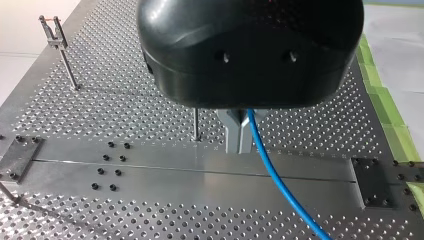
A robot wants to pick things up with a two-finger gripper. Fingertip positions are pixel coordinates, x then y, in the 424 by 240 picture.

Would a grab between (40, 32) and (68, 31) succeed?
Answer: Yes

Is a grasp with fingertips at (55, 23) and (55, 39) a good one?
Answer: Yes

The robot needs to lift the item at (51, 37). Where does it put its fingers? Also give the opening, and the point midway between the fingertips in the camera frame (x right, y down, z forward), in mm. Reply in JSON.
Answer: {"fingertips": [[43, 36], [62, 27]], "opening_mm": 41, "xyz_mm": [-308, -185, 579]}

